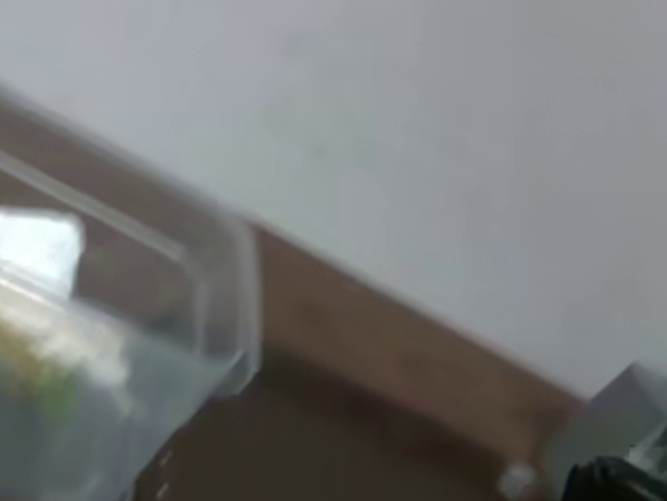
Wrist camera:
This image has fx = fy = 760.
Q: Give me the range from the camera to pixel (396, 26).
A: 580 millimeters, roughly.
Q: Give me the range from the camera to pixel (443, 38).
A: 589 millimeters, roughly.
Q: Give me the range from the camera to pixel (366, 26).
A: 577 millimeters, roughly.
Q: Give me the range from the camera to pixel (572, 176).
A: 655 millimeters, roughly.
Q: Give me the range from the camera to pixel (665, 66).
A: 621 millimeters, roughly.
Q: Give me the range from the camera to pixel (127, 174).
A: 574 millimeters, roughly.
